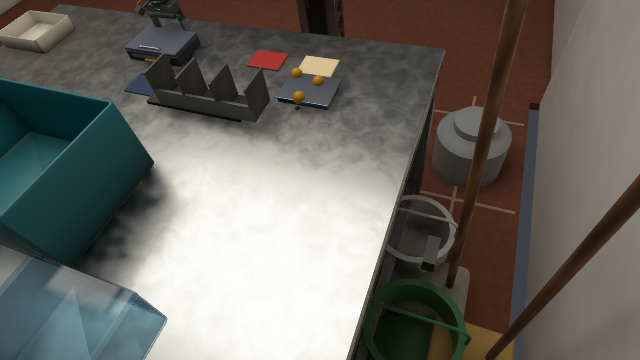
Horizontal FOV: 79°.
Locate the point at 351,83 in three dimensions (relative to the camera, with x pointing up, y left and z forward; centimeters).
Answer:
(29.5, -9.6, 117.8)

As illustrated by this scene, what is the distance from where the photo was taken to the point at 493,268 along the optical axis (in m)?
1.66

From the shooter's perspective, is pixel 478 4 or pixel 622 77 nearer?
pixel 622 77

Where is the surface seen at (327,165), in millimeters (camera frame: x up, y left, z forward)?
(37, -19, 990)

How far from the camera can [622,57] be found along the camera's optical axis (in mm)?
1149

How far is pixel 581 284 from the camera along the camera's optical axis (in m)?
1.06

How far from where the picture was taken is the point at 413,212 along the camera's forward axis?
1474 millimetres

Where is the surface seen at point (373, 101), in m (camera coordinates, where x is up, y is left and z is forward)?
(0.227, -0.155, 1.118)

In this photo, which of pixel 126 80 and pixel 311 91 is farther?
pixel 126 80

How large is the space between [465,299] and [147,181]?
47.29 inches

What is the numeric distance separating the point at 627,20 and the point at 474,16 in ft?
5.91

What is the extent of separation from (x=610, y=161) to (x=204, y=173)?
1.10 metres

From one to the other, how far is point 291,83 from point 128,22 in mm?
863

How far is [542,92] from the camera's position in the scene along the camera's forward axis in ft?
7.46

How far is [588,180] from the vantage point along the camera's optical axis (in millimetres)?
1187

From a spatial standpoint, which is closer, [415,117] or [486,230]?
[415,117]

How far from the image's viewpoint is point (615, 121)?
42.90 inches

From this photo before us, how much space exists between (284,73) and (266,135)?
276 mm

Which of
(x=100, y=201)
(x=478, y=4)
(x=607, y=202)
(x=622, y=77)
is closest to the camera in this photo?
(x=100, y=201)

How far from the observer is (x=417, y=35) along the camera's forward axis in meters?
2.76

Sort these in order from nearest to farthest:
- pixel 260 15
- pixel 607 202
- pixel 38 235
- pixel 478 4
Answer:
pixel 38 235 → pixel 607 202 → pixel 478 4 → pixel 260 15

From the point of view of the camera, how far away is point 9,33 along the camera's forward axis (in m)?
1.54

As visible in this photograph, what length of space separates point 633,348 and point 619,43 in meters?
0.94
